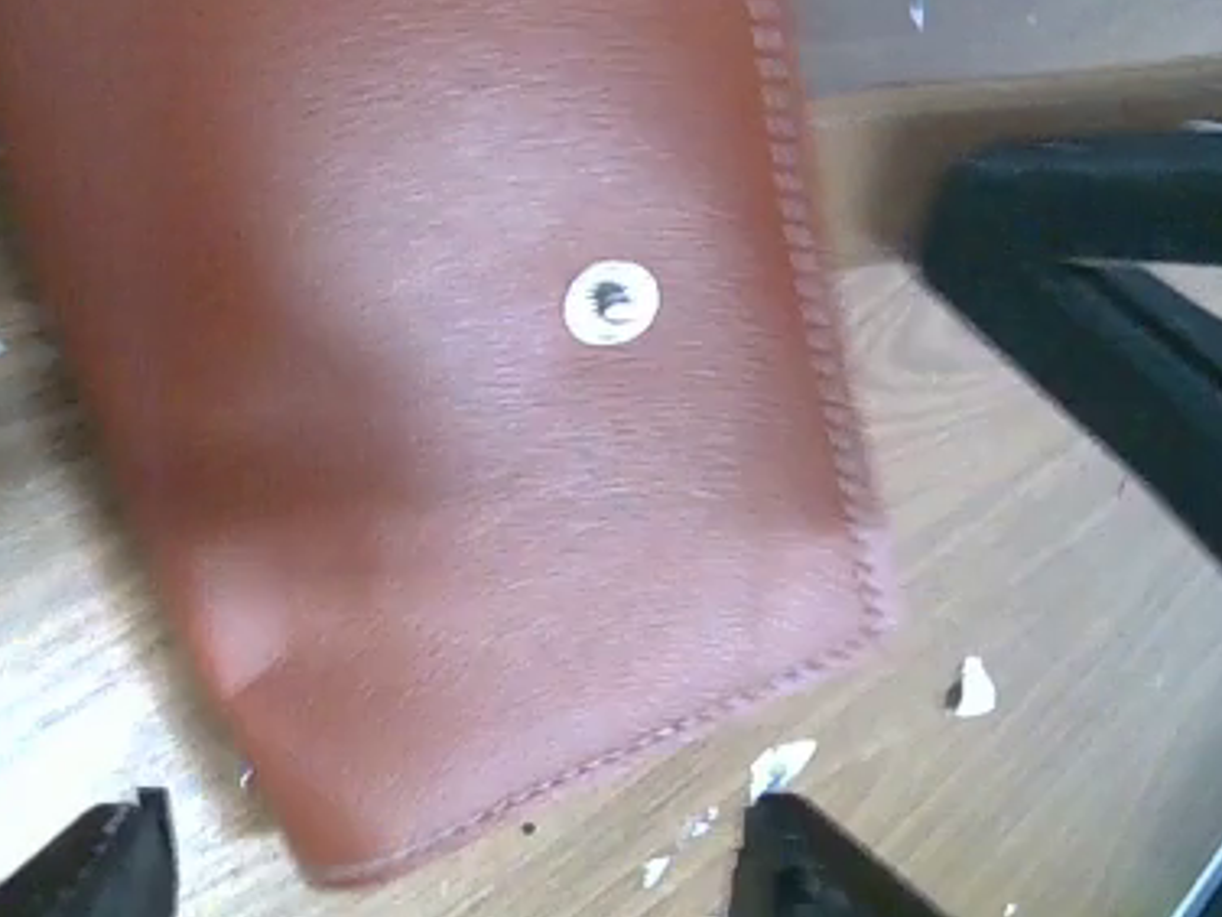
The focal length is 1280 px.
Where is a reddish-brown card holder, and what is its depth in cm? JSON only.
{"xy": [388, 86], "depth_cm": 11.3}
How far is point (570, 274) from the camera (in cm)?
12.4
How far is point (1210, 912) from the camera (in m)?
0.363
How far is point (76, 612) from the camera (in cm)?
13.0
